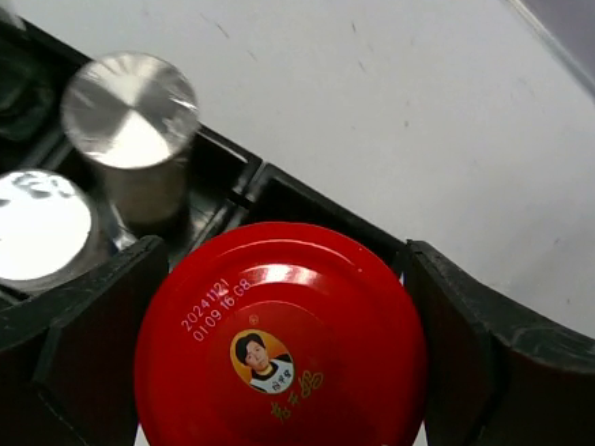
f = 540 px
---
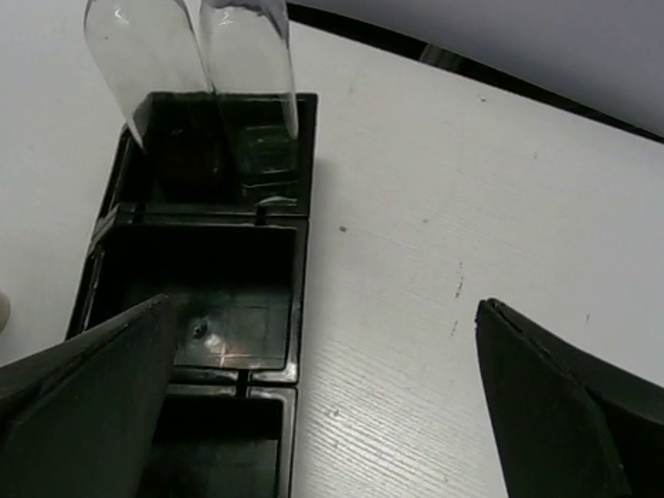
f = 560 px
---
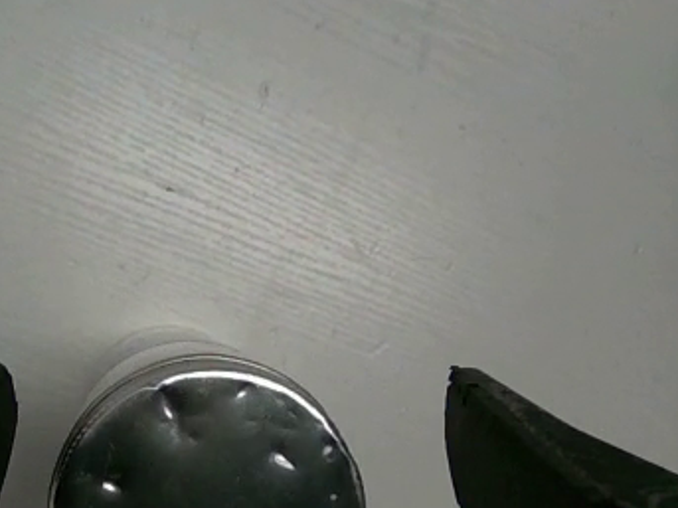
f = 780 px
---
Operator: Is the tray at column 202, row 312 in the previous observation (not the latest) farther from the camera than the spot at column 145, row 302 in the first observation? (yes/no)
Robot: Yes.
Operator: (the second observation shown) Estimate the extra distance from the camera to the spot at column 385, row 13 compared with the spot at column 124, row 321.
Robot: Around 48.9 cm.
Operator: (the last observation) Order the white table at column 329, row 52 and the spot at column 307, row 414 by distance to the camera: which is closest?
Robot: The spot at column 307, row 414.
